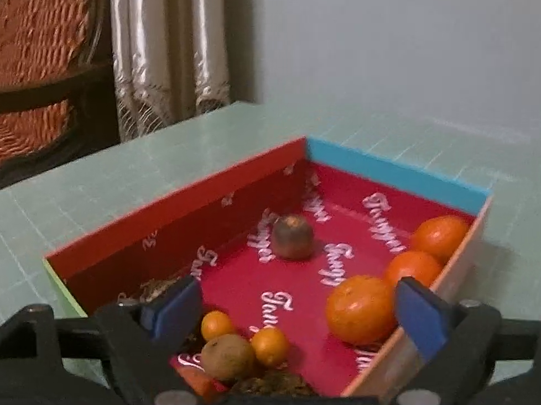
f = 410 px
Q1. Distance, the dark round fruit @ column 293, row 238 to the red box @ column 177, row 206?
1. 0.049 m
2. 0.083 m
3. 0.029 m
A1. 2

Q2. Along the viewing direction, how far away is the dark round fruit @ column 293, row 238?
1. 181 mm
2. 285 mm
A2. 2

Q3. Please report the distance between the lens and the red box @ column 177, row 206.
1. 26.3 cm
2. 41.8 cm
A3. 1

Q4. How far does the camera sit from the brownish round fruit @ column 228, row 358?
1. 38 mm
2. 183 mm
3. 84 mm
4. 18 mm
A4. 2

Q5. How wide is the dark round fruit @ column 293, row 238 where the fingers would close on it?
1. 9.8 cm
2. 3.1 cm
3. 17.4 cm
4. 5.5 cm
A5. 2

